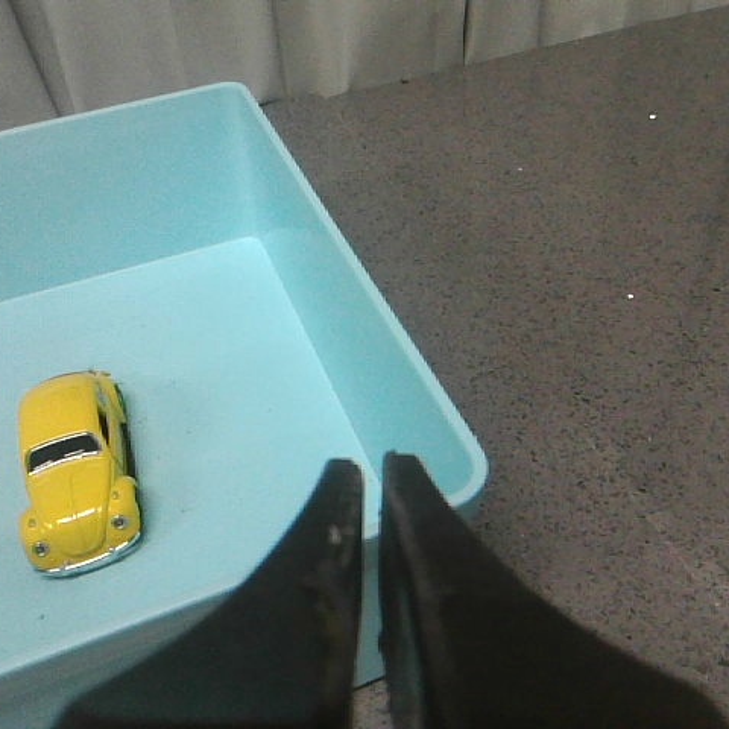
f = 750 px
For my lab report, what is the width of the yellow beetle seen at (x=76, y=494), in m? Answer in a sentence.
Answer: The yellow beetle seen at (x=76, y=494) has a width of 0.047 m.
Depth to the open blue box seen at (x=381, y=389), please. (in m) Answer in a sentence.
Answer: The estimated depth of the open blue box seen at (x=381, y=389) from the camera is 0.289 m.
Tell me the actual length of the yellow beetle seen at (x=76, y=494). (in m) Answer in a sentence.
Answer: The span of the yellow beetle seen at (x=76, y=494) along its longest direction is 0.089 m.
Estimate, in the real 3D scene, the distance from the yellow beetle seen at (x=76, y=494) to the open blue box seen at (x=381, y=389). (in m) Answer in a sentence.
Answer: The actual distance between the yellow beetle seen at (x=76, y=494) and the open blue box seen at (x=381, y=389) is close to 0.132 m.
